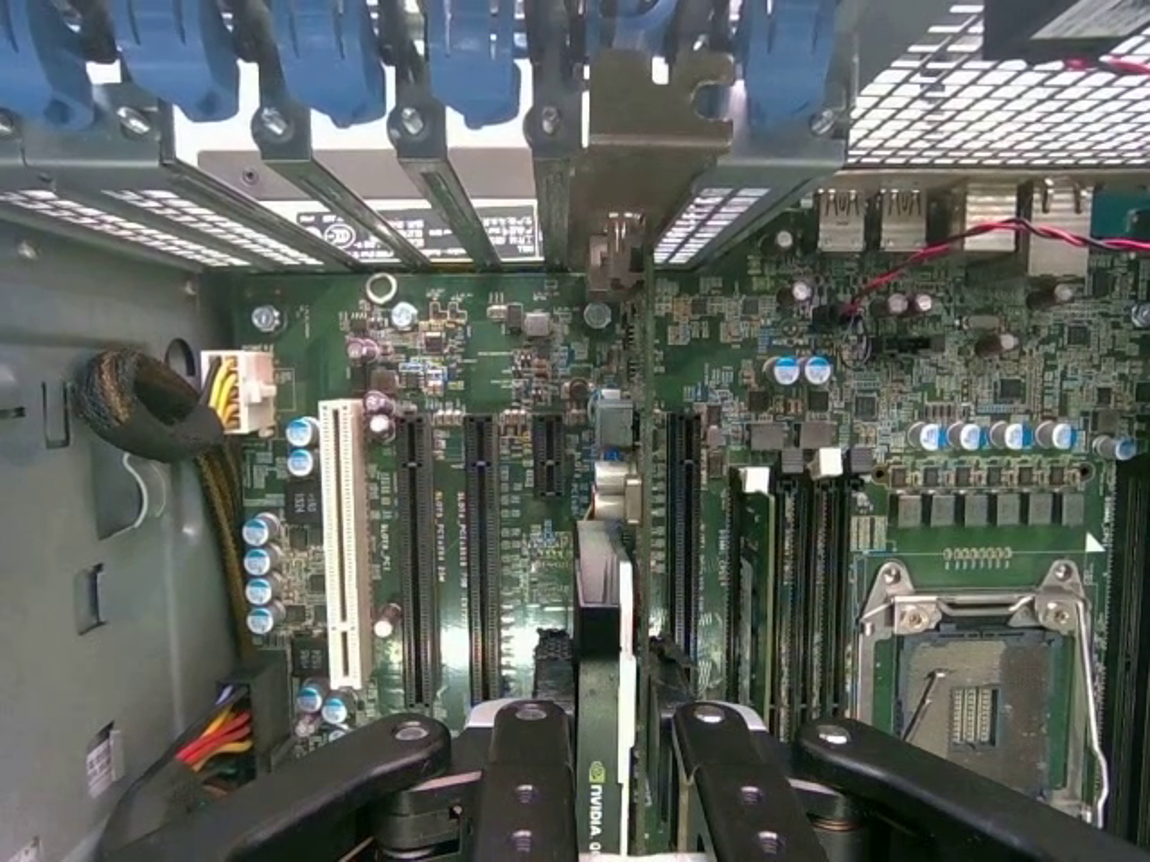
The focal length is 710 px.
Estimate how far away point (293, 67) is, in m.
0.091
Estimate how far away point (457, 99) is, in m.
0.096
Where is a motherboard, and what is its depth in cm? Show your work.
Pixel: (856, 503)
Opposite edges: (249, 567), (1113, 511)
Span in the image = sqrt((1113 - 249)^2 + (567 - 511)^2) = 866 px
Real span ≈ 27.1 cm
Depth = focal length * real span / span in the image = 710 * 27.1 / 866 = 22.2 cm
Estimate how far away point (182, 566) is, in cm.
19.7
